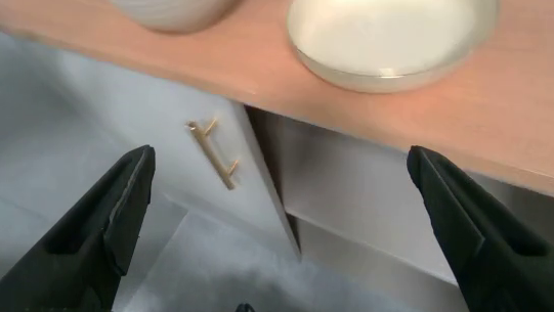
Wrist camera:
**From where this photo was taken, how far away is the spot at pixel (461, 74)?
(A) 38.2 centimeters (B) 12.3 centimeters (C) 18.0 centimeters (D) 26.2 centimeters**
(D)

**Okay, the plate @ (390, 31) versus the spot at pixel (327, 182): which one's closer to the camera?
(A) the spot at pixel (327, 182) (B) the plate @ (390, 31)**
(B)

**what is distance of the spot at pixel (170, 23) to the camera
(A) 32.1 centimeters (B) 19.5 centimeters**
(A)

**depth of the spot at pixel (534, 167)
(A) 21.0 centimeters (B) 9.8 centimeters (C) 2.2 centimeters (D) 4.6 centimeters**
(A)

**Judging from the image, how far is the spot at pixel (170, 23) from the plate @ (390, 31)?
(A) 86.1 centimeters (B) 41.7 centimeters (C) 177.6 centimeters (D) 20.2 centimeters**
(D)

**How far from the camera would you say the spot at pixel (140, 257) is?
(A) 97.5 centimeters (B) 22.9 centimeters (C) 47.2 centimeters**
(A)

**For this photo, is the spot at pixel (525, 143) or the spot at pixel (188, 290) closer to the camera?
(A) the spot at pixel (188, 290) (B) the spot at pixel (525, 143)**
(B)

